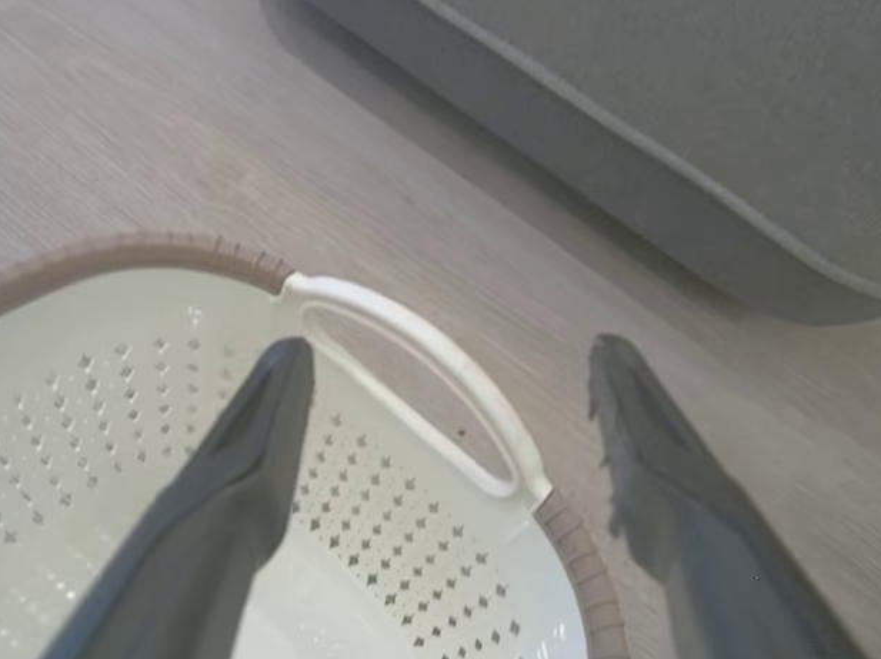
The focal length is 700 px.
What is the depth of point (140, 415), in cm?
29.5
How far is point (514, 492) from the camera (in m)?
0.24
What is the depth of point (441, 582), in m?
0.29
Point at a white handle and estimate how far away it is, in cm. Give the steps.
Pixel: (339, 297)
Endpoints: (305, 275), (549, 487)
Size in the image = √((549 - 305)² + (487 - 275)²) = 323 px
Physical size ≈ 11.2 cm
Depth = focal length · physical size / size in the image = 700 · 11.2 / 323 = 24.3 cm
